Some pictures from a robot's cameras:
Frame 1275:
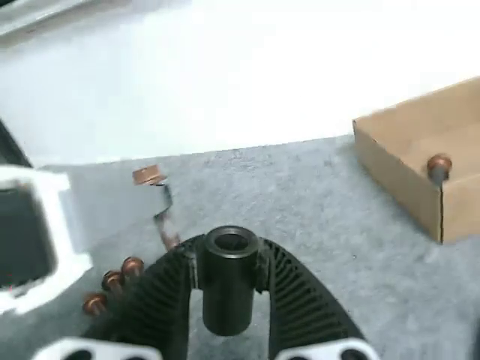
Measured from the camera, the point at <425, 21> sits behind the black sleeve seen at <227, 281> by 9.9 inches.
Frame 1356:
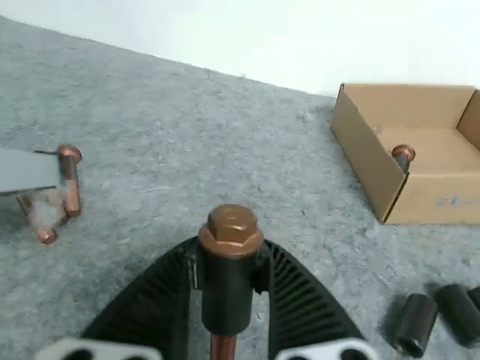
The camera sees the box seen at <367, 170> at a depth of 11.6 inches.
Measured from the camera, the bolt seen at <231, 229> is 4.1 inches away.
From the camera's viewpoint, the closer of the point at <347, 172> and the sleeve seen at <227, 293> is the sleeve seen at <227, 293>.
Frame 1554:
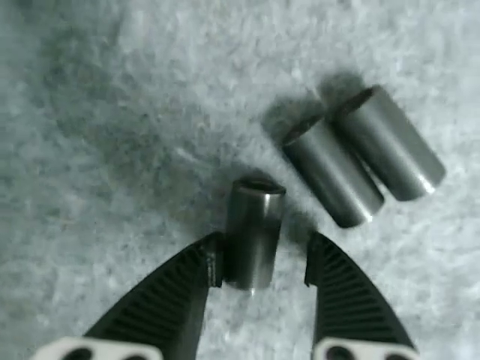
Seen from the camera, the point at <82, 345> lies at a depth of 2.8 inches.
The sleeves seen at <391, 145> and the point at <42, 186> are 4.7 inches apart.
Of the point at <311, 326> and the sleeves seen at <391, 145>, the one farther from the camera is the point at <311, 326>.
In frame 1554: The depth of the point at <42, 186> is 4.8 inches.
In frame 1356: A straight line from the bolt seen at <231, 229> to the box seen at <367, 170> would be 8.7 inches long.
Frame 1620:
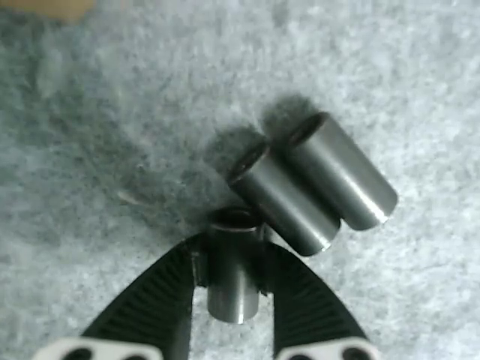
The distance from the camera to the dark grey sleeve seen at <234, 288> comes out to 4.1 inches.
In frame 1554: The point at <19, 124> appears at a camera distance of 4.6 inches.
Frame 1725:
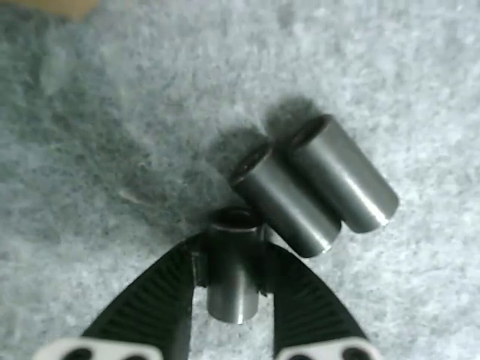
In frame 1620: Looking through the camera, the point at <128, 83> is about 3.3 inches away.
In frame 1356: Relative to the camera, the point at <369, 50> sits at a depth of 15.6 inches.
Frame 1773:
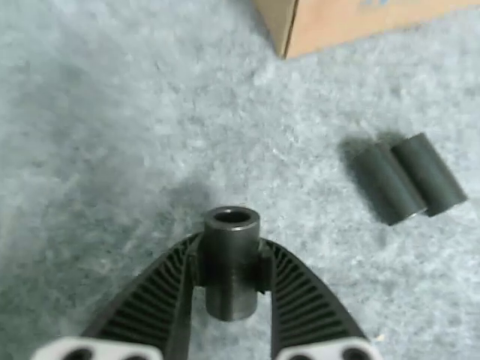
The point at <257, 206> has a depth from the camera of 6.0 inches.
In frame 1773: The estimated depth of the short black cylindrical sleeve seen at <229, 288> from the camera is 4.4 inches.
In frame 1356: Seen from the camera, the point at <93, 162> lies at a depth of 11.8 inches.
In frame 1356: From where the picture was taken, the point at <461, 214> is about 10.6 inches away.
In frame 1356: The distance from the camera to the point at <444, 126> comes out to 15.7 inches.
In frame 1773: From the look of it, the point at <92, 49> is 6.8 inches from the camera.
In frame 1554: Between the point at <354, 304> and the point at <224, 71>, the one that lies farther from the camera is the point at <224, 71>.
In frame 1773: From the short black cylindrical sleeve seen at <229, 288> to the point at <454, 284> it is 4.0 inches.
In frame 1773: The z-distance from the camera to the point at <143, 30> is 7.0 inches.
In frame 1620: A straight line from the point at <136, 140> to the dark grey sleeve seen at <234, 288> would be 2.1 inches long.
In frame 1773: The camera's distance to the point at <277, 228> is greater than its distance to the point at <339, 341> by 2.9 inches.
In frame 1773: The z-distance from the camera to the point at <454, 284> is 5.8 inches.
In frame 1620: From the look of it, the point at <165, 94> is 3.3 inches from the camera.
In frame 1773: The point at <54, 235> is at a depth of 5.7 inches.
